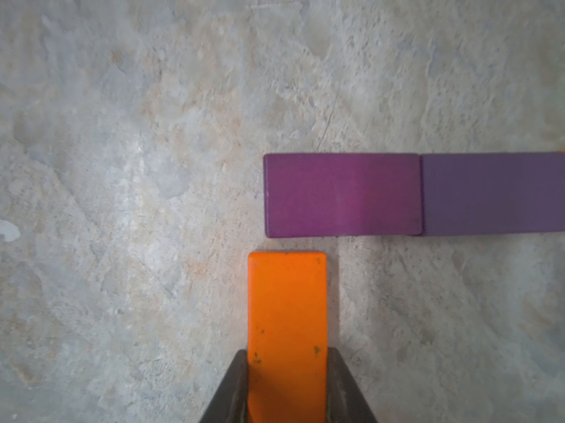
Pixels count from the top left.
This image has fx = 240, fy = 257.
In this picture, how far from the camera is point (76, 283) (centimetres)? 10.0 centimetres.
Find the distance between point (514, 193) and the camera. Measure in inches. 3.7 inches.
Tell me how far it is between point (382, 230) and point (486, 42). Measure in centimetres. 9.7 centimetres.
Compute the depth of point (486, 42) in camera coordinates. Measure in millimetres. 111 millimetres.
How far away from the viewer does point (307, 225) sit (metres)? 0.089 metres.
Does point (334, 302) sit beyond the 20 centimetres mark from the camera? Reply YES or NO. NO.
